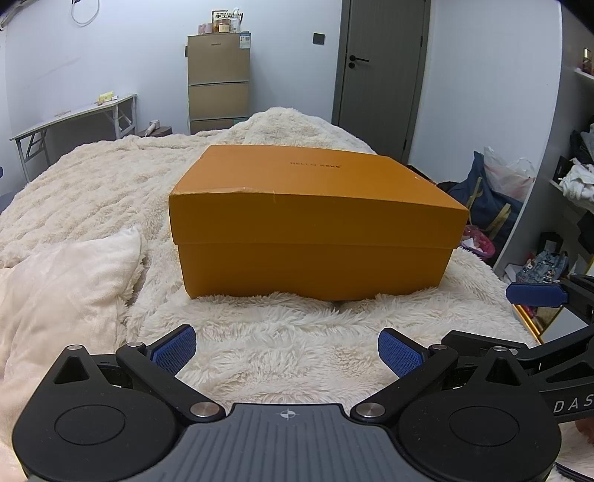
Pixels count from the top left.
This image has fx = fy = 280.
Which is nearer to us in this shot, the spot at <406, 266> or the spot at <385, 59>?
The spot at <406, 266>
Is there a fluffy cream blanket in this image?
Yep
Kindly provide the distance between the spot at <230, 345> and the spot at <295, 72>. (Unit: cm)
213.7 centimetres
